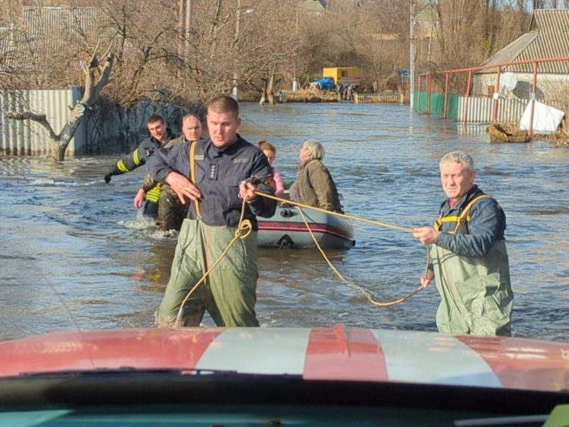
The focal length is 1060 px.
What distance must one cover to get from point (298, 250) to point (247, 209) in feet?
23.7

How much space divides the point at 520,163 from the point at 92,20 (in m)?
13.5

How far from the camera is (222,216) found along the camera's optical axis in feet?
21.7

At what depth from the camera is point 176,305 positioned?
6639mm

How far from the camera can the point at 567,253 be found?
13.4 m

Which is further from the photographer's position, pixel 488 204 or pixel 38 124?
pixel 38 124

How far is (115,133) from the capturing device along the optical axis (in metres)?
34.1

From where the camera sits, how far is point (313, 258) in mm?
13245

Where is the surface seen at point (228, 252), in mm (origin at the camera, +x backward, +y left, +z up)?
(-6551, 345, -240)

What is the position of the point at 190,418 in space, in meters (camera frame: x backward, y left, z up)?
(-2.68, 0.24, -0.52)

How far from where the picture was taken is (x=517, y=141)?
3800 centimetres

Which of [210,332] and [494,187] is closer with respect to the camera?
[210,332]

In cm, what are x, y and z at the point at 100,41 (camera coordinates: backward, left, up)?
(-2939, 509, 474)

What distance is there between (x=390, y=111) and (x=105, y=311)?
63.2 meters

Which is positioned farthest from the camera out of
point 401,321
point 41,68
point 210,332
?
point 41,68

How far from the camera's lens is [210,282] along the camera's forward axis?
6608 mm

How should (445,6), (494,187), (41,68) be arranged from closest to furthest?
(41,68)
(494,187)
(445,6)

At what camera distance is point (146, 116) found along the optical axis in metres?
39.0

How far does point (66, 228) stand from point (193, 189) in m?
9.34

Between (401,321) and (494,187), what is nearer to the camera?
(401,321)

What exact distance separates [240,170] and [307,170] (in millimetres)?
6047

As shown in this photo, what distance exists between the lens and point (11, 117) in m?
15.6

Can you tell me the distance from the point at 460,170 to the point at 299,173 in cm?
676
